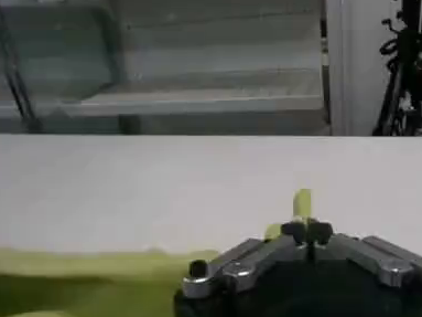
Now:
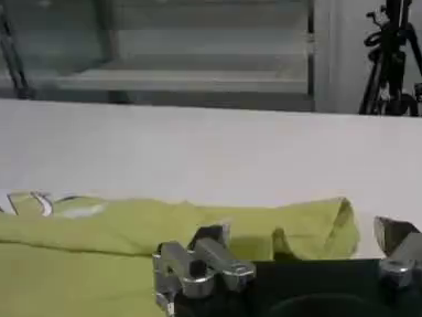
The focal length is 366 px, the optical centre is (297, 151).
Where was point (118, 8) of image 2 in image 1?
[125, 30]
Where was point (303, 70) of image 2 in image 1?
[317, 84]
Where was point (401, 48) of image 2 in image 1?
[421, 55]
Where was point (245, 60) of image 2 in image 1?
[256, 76]
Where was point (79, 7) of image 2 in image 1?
[86, 31]
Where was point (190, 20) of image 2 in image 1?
[197, 38]
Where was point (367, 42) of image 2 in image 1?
[383, 50]
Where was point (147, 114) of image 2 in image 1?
[152, 144]
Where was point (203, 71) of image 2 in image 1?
[213, 90]
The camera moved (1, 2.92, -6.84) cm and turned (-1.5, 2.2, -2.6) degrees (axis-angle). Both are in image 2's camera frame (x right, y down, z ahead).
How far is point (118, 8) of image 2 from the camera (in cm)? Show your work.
Same point in image 1: (125, 30)
Lens distortion: small
With the camera's turn undone = (125, 30) rotated by (1.5, -2.2, 2.6) degrees = (112, 9)
Shift in x = 112 − 118 = -6 px, too small to triangulate
Estimated depth ≈ 148.1 cm
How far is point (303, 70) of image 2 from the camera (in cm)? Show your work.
Same point in image 1: (317, 84)
Lens distortion: small
With the camera's turn undone = (317, 84) rotated by (1.5, -2.2, 2.6) degrees = (306, 75)
Shift in y = 75 − 70 = 5 px, too small to triangulate
Estimated depth ≈ 124.5 cm
